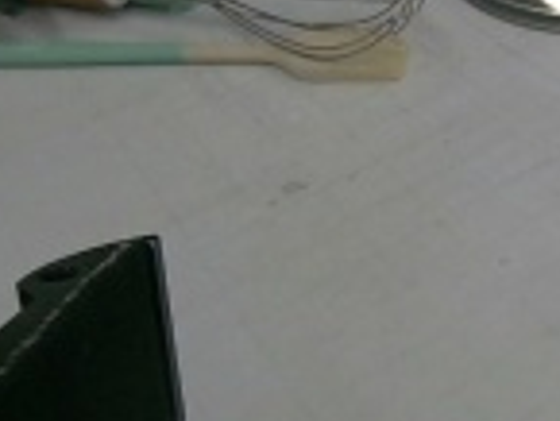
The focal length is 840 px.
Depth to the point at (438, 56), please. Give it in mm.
347 mm
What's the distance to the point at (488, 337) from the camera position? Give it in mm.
237 mm
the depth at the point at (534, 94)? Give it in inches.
12.4 in
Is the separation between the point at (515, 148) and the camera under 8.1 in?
no
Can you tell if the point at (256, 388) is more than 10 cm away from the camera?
yes
